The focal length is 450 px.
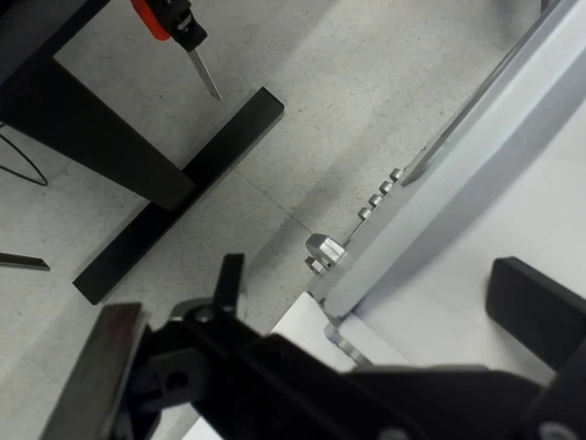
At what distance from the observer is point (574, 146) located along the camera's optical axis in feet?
0.53

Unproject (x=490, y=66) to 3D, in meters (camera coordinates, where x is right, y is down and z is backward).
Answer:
(0.457, -0.356, -1.044)

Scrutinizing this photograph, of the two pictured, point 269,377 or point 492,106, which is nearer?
point 269,377

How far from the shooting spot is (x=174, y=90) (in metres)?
1.06

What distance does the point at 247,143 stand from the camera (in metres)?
1.01

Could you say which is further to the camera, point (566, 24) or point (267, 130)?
point (267, 130)

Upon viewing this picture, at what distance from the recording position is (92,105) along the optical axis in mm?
518

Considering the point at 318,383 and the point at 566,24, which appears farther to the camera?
the point at 566,24

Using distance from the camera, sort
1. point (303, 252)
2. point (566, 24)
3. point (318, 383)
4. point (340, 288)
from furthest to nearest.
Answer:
point (303, 252) → point (340, 288) → point (566, 24) → point (318, 383)

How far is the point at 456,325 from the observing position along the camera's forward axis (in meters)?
0.16

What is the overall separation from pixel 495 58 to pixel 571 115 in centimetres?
101.4

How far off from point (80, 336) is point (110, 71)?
0.62m

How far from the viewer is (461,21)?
3.482 ft

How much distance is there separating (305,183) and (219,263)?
10.43 inches

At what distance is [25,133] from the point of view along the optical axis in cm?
46.0

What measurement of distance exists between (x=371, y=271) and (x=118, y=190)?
3.244ft

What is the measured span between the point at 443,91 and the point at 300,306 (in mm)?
732

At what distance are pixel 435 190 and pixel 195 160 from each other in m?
0.93

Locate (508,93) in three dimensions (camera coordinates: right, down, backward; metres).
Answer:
(0.059, -0.035, -0.123)

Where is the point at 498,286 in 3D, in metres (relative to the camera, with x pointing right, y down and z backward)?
(0.071, 0.023, -0.155)

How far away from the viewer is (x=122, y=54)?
1.08 meters

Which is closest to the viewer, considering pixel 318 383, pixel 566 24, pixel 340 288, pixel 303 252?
pixel 318 383

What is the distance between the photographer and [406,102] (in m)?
1.04
